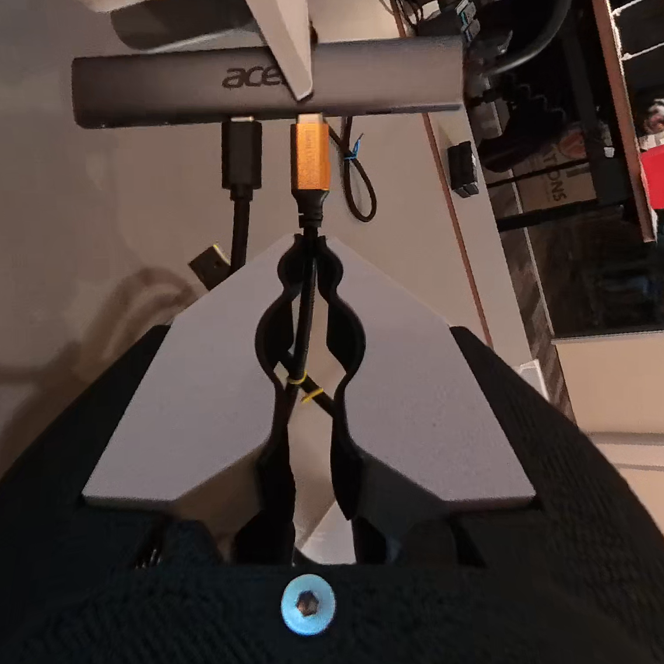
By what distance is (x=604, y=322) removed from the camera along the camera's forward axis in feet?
12.855

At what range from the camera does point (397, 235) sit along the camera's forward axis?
43.4cm

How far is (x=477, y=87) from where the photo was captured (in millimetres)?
2229

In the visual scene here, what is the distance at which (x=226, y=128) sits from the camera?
0.138 metres

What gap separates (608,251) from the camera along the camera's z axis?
3648 millimetres

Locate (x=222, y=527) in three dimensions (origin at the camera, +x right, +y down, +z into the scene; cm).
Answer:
(-1.7, 2.8, 7.4)

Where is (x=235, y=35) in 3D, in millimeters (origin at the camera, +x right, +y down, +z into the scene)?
(-60, -186, 268)

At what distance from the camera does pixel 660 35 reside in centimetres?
132.5

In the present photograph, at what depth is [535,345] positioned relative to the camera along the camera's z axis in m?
3.641

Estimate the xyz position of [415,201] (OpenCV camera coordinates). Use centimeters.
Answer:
(8.6, -14.0, 47.5)

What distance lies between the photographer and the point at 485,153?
2.223m

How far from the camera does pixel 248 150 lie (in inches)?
5.42

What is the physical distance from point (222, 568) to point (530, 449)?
47 millimetres
